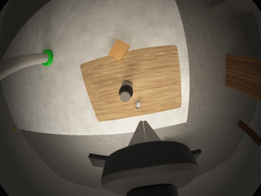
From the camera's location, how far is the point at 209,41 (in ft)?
3.081

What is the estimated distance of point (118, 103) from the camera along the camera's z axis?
0.431 meters

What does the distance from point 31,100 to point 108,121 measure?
2.043 feet

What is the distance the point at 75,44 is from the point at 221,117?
2535 millimetres

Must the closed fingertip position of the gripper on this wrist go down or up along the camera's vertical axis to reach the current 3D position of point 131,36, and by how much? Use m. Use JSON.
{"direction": "up", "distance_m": 0.279}

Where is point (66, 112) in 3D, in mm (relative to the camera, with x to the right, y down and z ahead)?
(-353, 78, 457)

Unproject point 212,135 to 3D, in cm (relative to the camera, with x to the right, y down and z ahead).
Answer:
(190.3, 85.9, 157.7)

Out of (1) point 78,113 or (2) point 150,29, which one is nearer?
(2) point 150,29

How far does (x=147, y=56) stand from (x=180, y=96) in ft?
0.774

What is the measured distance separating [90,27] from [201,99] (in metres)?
1.659

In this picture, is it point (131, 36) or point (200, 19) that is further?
point (200, 19)

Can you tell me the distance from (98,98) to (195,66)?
4.392ft

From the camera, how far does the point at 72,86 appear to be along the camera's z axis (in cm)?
40.6

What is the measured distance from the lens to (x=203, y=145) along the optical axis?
168.7cm

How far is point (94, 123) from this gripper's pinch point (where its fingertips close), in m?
0.399

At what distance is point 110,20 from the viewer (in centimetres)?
30.3

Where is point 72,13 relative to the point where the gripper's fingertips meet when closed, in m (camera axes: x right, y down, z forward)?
(-0.289, -0.431, 0.126)

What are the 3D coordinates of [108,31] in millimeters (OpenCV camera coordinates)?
(-90, -267, 321)

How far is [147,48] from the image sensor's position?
0.345 meters

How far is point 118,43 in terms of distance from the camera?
314mm

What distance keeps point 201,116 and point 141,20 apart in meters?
1.751

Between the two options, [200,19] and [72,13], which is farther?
[200,19]

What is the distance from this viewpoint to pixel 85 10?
0.276 metres

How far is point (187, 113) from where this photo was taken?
44.7 centimetres

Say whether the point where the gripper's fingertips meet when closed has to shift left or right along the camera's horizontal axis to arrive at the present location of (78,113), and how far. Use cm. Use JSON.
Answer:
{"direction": "left", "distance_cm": 29.4}
